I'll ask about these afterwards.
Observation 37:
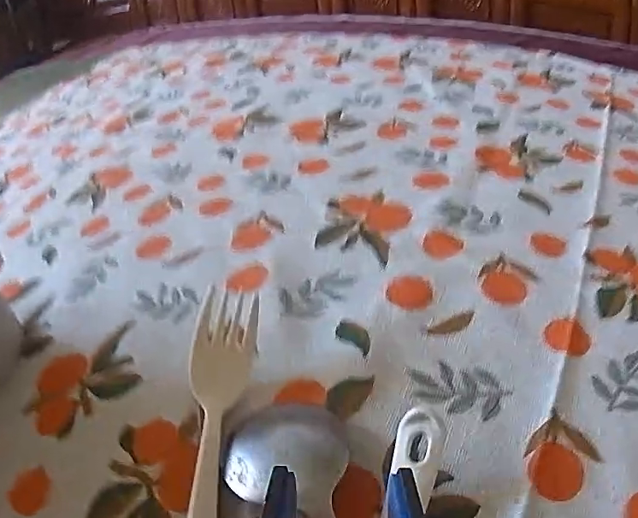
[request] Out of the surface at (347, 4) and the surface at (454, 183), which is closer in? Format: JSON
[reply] {"value": "surface at (454, 183)"}
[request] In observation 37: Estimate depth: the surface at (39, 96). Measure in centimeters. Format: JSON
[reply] {"value_cm": 66.5}
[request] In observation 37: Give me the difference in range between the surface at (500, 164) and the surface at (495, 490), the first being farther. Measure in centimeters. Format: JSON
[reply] {"value_cm": 16.0}
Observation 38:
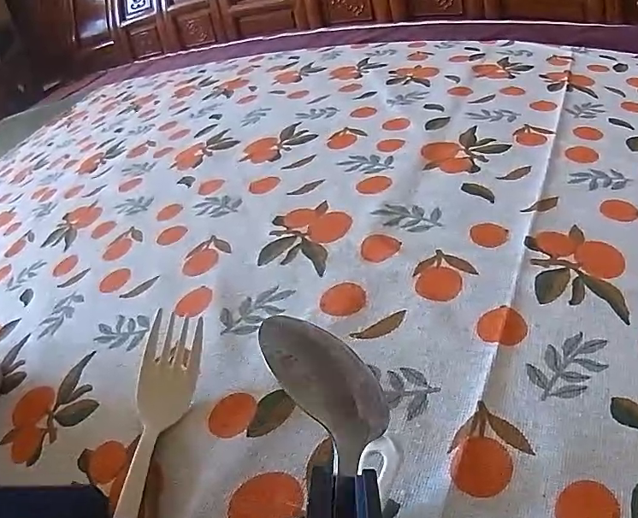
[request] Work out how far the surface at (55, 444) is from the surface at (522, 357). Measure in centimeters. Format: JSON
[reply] {"value_cm": 20.0}
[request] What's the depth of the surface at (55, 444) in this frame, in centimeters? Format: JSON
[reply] {"value_cm": 20.3}
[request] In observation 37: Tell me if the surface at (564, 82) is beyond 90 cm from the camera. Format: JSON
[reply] {"value": false}
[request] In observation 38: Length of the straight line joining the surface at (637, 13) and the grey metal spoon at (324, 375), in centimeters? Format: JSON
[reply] {"value_cm": 112.7}
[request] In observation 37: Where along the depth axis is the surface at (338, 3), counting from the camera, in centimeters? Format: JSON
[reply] {"value_cm": 122.9}
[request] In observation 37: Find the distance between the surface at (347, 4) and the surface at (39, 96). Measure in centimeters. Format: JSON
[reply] {"value_cm": 82.5}
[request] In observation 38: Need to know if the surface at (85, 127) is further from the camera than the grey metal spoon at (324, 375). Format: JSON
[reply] {"value": true}
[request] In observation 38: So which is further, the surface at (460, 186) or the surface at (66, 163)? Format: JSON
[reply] {"value": "surface at (66, 163)"}
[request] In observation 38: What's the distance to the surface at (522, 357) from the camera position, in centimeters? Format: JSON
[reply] {"value_cm": 18.4}
